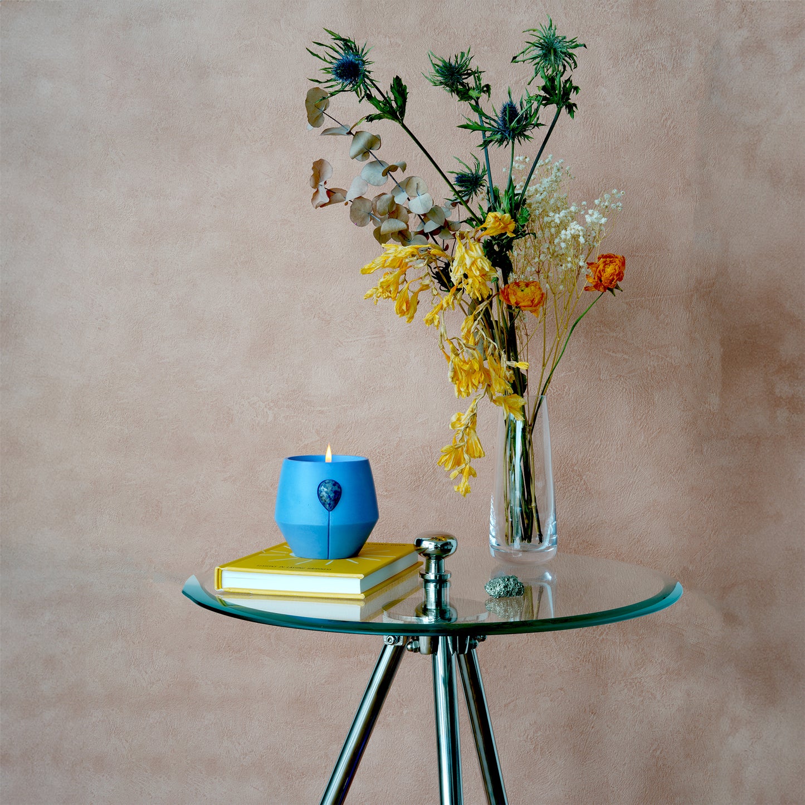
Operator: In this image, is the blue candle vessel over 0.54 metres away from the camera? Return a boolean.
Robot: True
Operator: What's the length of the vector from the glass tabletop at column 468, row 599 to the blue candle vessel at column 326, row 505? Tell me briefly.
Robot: ~0.17 metres
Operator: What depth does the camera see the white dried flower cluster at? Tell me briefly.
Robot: Roughly 1.31 metres.
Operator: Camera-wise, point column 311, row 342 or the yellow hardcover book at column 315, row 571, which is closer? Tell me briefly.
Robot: The yellow hardcover book at column 315, row 571 sits closer.
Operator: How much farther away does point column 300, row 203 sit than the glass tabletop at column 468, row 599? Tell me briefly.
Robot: Just about 0.43 metres.
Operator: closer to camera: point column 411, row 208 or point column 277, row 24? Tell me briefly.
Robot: It's point column 411, row 208.
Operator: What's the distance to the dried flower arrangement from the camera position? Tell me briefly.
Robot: The dried flower arrangement sits about 1.26 metres away.
